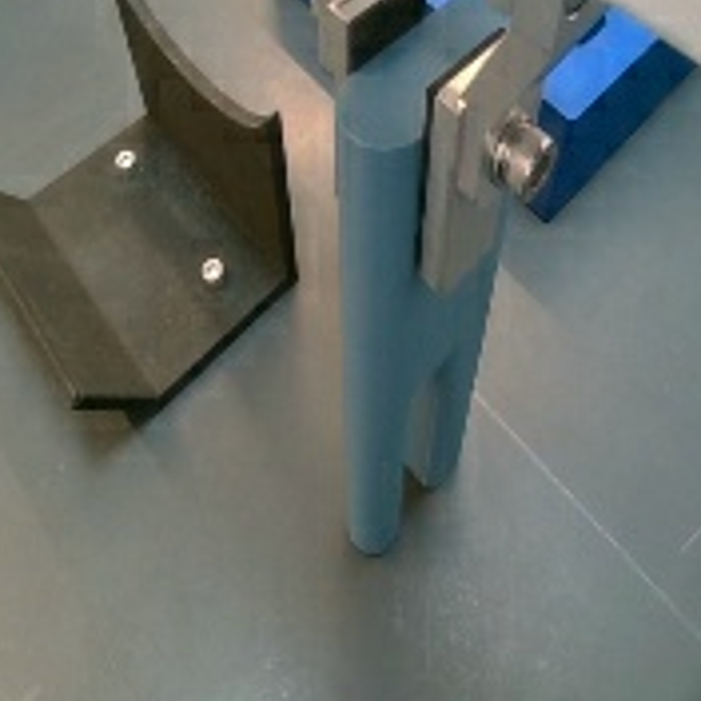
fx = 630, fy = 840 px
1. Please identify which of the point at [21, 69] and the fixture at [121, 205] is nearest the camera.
The fixture at [121, 205].
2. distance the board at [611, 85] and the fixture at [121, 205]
23.8 cm.
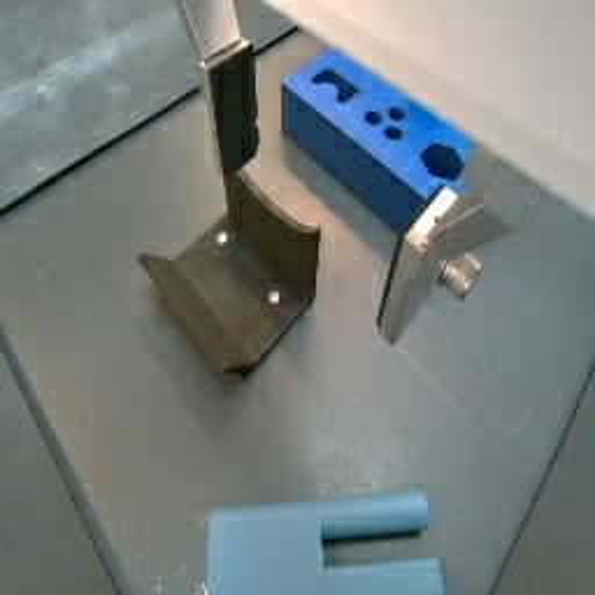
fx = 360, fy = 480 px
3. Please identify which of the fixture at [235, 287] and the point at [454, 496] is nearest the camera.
The point at [454, 496].
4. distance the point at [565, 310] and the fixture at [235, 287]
31.5 cm.
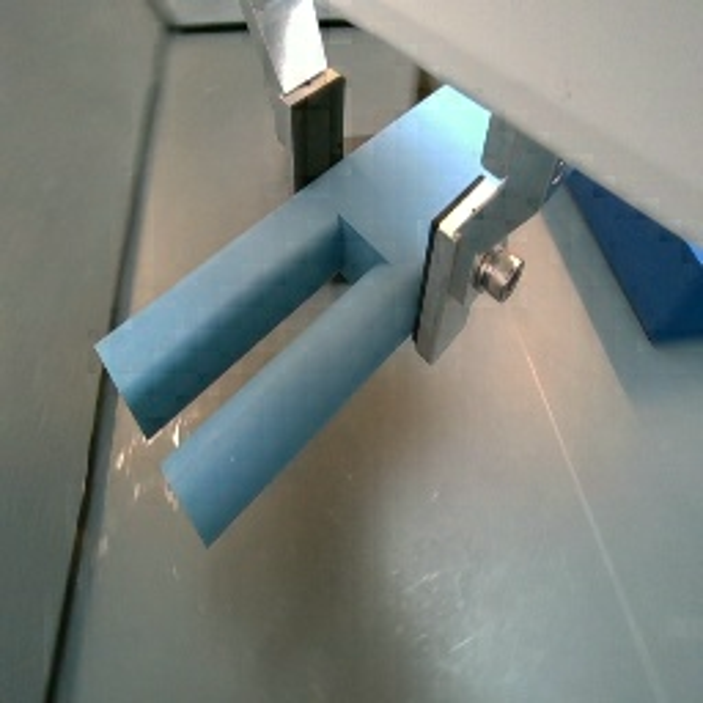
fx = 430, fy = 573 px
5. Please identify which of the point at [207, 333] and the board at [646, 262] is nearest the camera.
The point at [207, 333].
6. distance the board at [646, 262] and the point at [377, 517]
21.2 cm.
